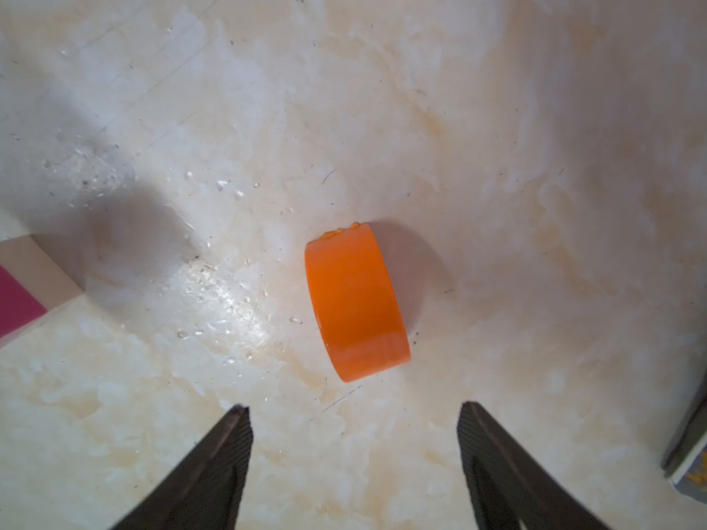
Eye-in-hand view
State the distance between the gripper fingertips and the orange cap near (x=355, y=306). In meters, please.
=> About 0.039m straight-line.
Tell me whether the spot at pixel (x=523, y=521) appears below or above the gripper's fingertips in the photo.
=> In the photo, the spot at pixel (x=523, y=521) is below the gripper's fingertips.
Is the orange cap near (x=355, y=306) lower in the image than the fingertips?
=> No.
